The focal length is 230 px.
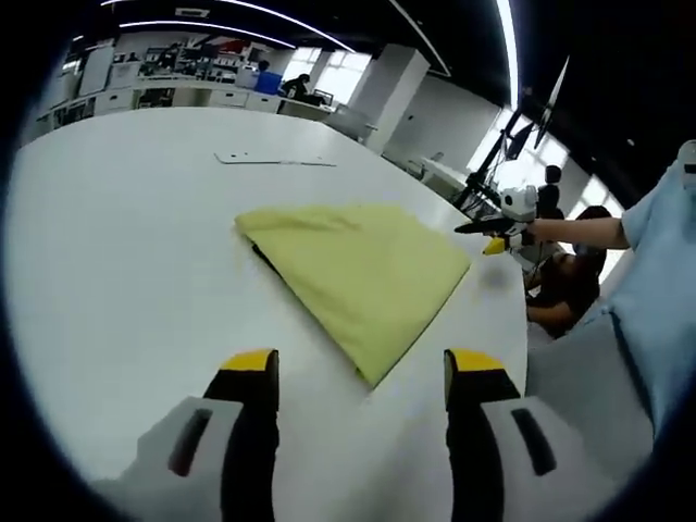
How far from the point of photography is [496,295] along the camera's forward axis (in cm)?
37.6

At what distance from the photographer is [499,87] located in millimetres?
2810

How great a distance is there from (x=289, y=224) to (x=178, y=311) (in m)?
0.158

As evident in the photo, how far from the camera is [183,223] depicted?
18.6cm

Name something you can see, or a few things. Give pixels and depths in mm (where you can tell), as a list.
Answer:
- flat white strip [273, 161]: 398 mm
- white table [120, 238]
- yellow-green garment [363, 273]: 254 mm
- thin dark strip [261, 259]: 205 mm

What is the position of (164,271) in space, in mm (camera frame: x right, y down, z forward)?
(-162, 13, 140)

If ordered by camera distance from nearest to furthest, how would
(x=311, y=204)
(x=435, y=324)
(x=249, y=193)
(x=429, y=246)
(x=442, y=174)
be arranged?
(x=435, y=324) → (x=249, y=193) → (x=311, y=204) → (x=429, y=246) → (x=442, y=174)

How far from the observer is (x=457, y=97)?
144.42 inches

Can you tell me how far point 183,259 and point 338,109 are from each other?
2.974m

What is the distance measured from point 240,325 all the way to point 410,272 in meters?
0.220

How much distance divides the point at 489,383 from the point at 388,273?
0.206 metres

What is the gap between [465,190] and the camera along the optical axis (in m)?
0.986

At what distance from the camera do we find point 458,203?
104.5 cm

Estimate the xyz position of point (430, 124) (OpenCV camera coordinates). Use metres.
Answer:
(1.507, -2.786, 4.139)

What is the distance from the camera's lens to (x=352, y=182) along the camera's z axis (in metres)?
0.485

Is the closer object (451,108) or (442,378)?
(442,378)

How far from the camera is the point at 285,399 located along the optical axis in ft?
0.397
